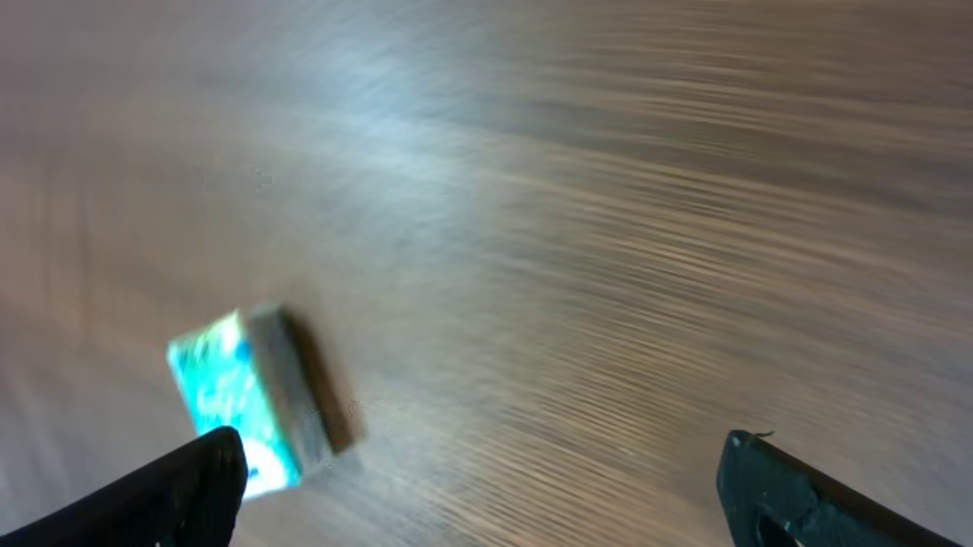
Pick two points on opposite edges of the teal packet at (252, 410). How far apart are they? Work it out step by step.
Real size: about 7.3 cm
Edges: (219, 320), (282, 488)
Size in the image = sqrt((282 - 219)^2 + (488 - 320)^2) = 179 px
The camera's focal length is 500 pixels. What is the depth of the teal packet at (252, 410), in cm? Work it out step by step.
Distance = focal length * real size / size in the image = 500 * 7.3 / 179 = 20.4 cm
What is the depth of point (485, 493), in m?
0.187
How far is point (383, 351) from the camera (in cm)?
20.0
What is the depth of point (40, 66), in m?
0.280
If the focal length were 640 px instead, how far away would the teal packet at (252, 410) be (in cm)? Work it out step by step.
Distance = focal length * real size / size in the image = 640 * 7.3 / 179 = 26.1 cm
